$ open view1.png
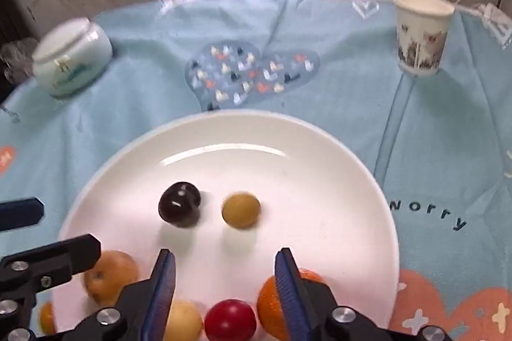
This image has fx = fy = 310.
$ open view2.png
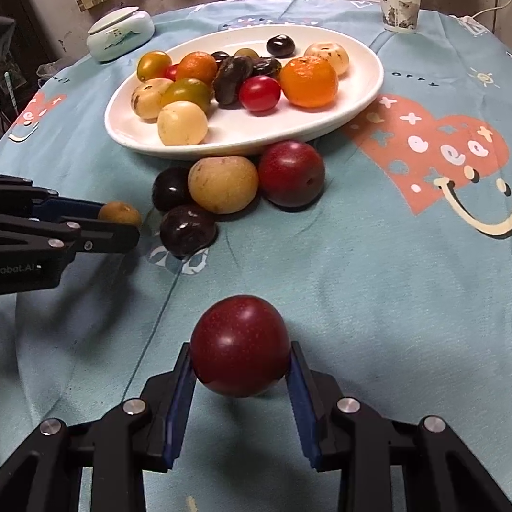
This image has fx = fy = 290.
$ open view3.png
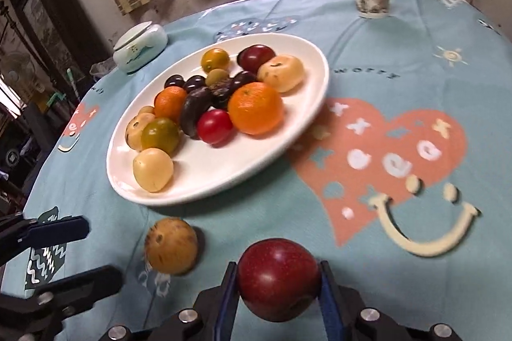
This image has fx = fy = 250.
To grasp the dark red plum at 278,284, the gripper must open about 3.9 centimeters.
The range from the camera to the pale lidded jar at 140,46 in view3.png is 38.7 centimeters.
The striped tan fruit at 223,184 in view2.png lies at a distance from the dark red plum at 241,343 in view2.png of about 9.1 centimeters.
